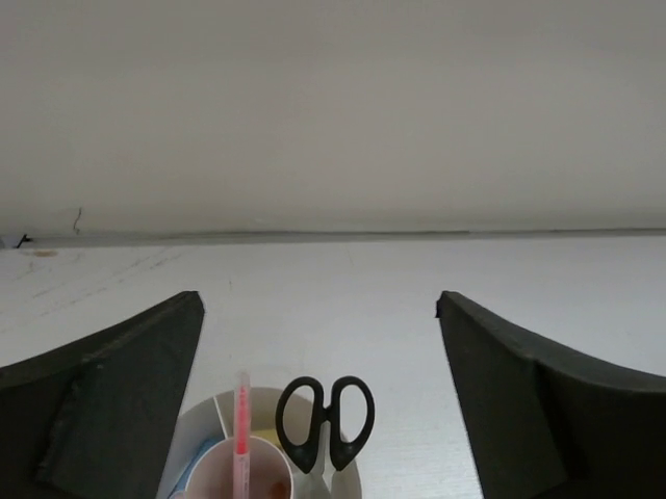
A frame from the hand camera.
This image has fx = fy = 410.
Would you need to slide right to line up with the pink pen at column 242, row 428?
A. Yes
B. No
B.
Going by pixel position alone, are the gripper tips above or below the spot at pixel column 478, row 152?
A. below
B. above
A.
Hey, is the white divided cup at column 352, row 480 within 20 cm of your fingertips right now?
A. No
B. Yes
B.
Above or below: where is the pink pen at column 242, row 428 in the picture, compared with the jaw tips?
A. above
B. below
B.
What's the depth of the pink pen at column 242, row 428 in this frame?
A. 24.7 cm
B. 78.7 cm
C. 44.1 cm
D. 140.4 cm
A.
